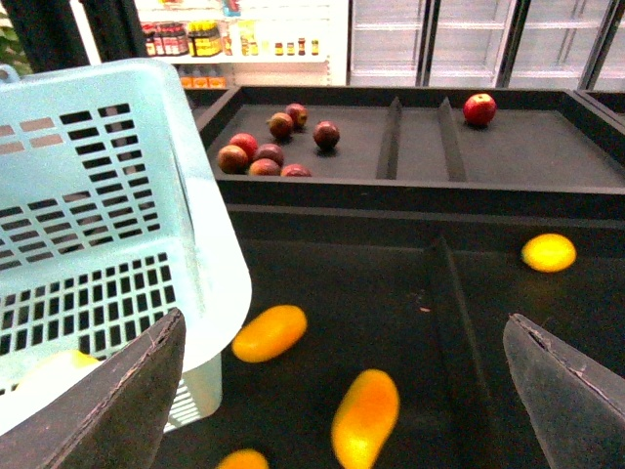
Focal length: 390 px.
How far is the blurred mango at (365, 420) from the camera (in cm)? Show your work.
Real size: about 6.6 cm
Opposite edges: (339, 407), (391, 433)
Size in pixels = sqrt((391 - 339)^2 + (433 - 407)^2) = 58 px
Distance from the camera = focal length * real size / size in pixels = 390 * 6.6 / 58 = 44.4 cm
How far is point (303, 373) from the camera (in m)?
0.54
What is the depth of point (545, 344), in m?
0.09
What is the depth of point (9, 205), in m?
0.35
